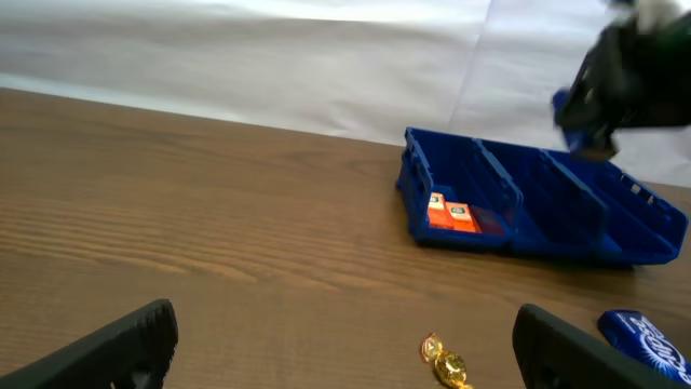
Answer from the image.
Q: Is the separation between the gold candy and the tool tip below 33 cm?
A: yes
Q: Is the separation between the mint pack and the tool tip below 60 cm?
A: yes
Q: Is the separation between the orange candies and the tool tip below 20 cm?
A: no
